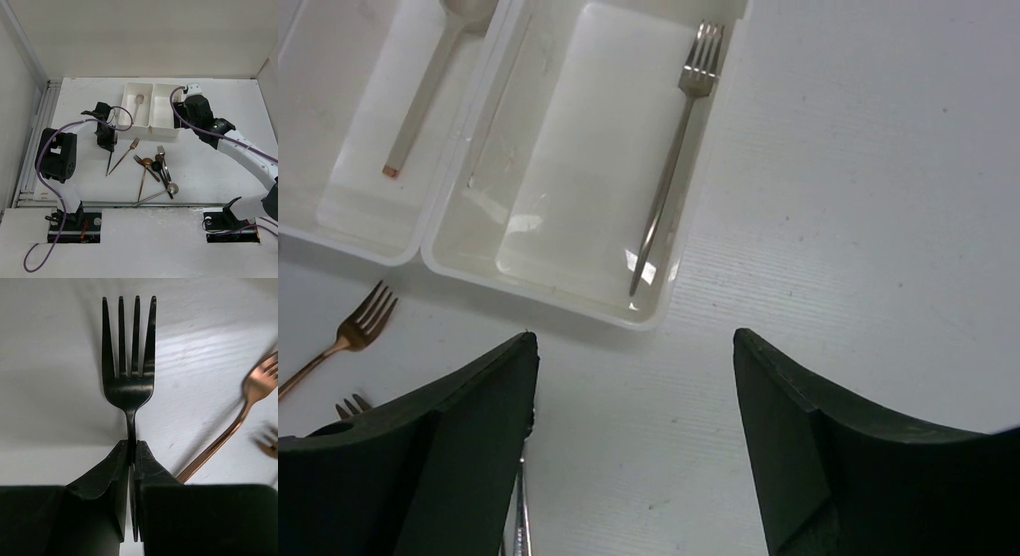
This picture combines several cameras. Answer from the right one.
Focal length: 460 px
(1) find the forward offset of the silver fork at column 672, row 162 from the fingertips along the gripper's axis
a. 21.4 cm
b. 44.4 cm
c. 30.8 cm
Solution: a.
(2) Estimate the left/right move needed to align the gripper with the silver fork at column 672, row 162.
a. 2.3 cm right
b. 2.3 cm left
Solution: a.
